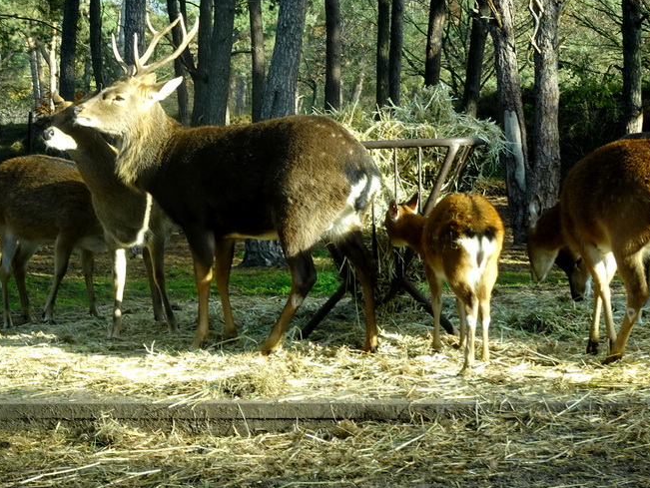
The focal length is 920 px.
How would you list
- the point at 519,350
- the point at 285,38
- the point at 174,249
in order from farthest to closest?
the point at 174,249
the point at 285,38
the point at 519,350

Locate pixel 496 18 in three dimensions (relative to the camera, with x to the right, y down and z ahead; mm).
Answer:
(2368, -3111, 12494)

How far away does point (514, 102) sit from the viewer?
12.6 meters

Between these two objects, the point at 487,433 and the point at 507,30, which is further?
the point at 507,30

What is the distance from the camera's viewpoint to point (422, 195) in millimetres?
7108

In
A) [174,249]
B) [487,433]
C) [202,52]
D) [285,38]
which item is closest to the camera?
[487,433]

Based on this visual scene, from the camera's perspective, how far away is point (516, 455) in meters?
4.25

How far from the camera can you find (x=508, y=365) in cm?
575

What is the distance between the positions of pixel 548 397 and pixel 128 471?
2.24 meters

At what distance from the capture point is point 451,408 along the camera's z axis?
482 cm

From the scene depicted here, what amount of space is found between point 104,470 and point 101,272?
808cm

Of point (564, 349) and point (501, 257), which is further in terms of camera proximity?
point (501, 257)

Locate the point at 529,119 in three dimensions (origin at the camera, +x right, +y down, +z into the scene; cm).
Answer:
(506, -308, 2248)

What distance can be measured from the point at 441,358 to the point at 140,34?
971 cm

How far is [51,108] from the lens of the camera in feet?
25.2

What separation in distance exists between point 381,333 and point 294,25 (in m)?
5.95

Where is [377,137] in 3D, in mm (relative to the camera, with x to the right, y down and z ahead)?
(426, -861, 7359)

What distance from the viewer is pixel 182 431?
15.8ft

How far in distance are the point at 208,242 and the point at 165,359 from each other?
89cm

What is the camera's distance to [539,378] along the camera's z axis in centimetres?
541

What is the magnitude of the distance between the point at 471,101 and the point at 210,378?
13798 mm

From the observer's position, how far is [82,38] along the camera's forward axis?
4459cm
